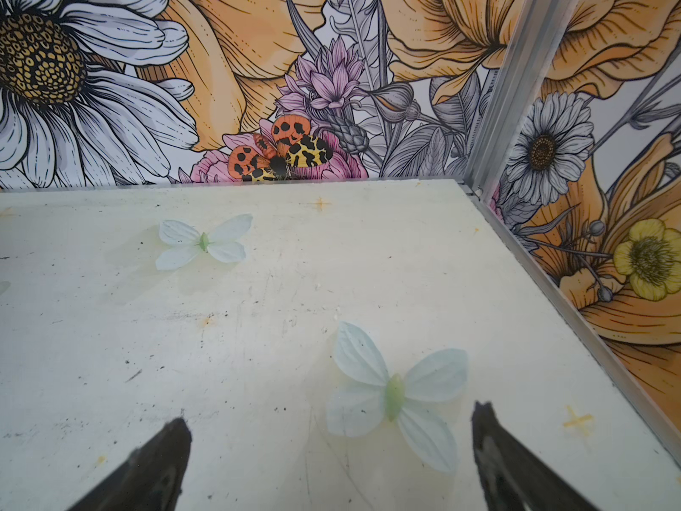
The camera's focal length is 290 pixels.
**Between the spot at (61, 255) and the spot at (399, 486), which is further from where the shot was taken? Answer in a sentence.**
Ranking the spot at (399, 486) and the spot at (61, 255) by depth, the farther comes out as the spot at (61, 255).

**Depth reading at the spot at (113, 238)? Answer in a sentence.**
The depth of the spot at (113, 238) is 30.4 cm.

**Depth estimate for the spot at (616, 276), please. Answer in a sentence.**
The spot at (616, 276) has a depth from the camera of 28.5 cm.

